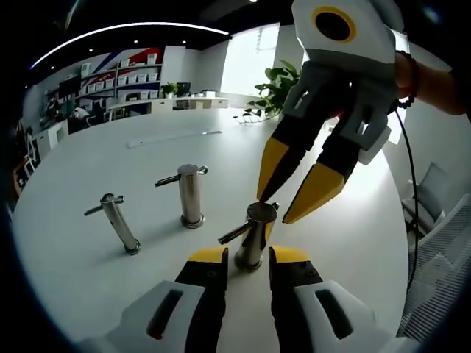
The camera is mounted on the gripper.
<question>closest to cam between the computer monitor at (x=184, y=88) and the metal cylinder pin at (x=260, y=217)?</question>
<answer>the metal cylinder pin</answer>
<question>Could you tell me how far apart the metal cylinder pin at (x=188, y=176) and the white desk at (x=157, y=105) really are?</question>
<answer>around 2883 mm</answer>
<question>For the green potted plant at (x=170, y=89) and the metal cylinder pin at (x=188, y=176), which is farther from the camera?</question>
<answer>the green potted plant</answer>
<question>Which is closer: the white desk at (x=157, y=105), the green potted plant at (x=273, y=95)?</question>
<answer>the green potted plant</answer>
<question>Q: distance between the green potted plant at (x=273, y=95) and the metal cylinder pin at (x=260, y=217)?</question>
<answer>around 735 mm</answer>
